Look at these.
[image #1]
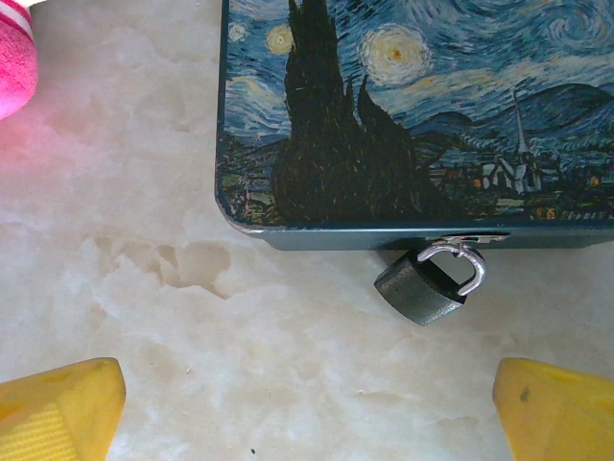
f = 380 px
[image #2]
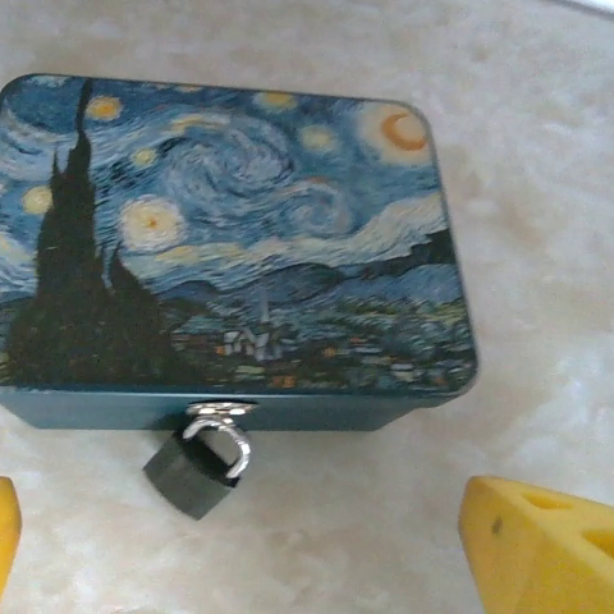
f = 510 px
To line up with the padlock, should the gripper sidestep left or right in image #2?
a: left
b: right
a
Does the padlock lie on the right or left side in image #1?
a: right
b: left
a
